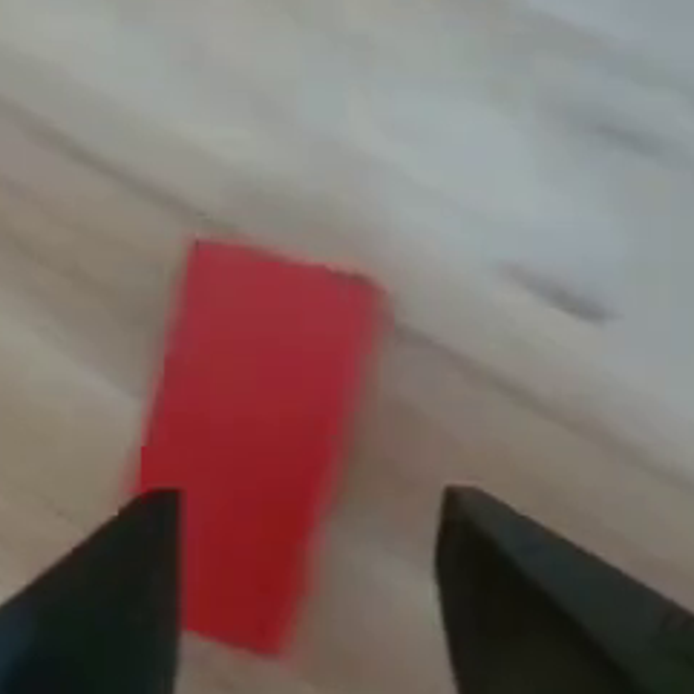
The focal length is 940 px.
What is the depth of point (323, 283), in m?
0.143
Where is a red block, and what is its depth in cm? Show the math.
Location: (260, 436)
Opposite edges: (196, 636), (290, 261)
Span in the image = sqrt((290 - 196)^2 + (636 - 261)^2) = 387 px
Actual span ≈ 6.0 cm
Depth = focal length * actual span / span in the image = 940 * 6.0 / 387 = 14.6 cm
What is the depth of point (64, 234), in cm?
16.7
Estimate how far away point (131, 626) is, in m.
0.073
